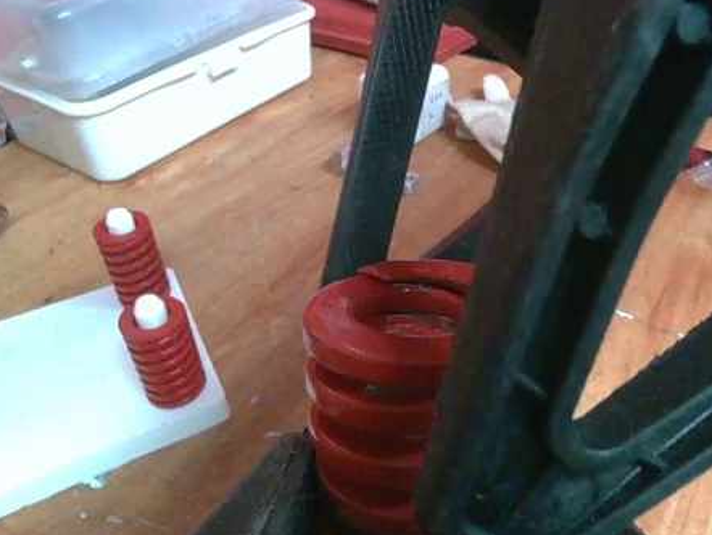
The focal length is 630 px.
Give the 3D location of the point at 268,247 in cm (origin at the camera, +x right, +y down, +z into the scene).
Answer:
(-6.0, -1.4, 44.2)

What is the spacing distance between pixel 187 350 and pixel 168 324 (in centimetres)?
1.8

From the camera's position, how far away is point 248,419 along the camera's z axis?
1.091 ft

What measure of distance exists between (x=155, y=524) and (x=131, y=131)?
0.314 m

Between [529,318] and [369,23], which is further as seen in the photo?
[369,23]

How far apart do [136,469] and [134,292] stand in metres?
0.100

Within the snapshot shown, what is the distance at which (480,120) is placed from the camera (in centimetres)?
51.4

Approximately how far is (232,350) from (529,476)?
1.055ft

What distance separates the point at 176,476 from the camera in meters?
0.311

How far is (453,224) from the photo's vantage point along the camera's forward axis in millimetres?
446

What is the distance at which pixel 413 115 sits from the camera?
0.323 ft

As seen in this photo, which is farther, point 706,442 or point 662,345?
point 662,345

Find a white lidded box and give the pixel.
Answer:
[150,24]

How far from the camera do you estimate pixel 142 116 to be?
0.503 metres

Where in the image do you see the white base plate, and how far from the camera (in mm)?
(4,410), 330 mm

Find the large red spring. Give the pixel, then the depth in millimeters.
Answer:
(382, 427), 66 millimeters

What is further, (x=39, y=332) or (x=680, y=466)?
(x=39, y=332)

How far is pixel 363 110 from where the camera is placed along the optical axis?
3.84 inches

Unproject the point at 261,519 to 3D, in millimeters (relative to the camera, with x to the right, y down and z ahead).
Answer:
(-10, 26, 68)

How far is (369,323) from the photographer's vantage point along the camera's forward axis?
0.084 metres
